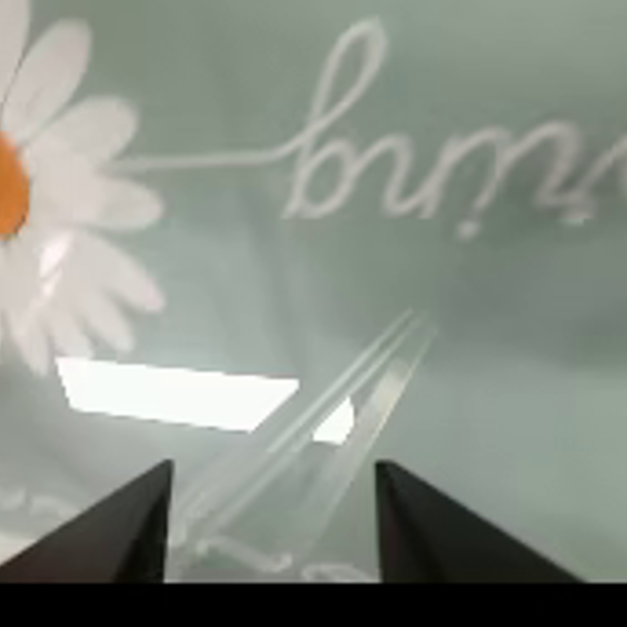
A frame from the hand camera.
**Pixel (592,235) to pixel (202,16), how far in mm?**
91

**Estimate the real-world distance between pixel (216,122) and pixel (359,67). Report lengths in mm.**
38

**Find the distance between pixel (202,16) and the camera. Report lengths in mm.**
176

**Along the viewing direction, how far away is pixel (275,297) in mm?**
203

